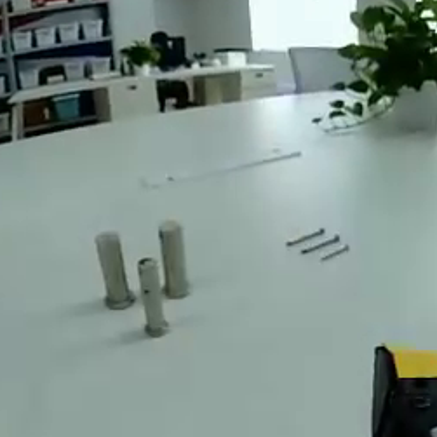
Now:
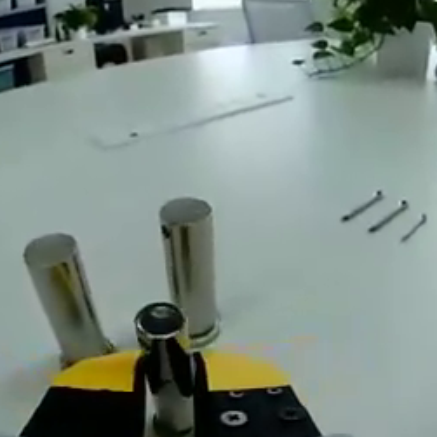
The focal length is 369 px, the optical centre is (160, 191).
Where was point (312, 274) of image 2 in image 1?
[250, 271]
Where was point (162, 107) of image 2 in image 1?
[197, 156]
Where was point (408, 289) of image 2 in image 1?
[308, 286]
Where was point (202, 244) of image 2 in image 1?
[178, 245]
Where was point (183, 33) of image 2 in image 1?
[241, 75]
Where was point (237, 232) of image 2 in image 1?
[216, 246]
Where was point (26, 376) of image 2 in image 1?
[82, 305]
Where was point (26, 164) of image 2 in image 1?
[91, 194]
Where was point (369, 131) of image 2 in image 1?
[347, 183]
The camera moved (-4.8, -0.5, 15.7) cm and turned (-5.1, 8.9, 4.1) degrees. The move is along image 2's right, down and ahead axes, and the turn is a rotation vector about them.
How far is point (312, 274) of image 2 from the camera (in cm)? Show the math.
In image 1: (250, 271)
Lens distortion: too large to triangulate
Depth by eye ≈ 18.6 cm
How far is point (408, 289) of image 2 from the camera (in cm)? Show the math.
In image 1: (308, 286)
Lens distortion: too large to triangulate
Depth by eye ≈ 16.1 cm
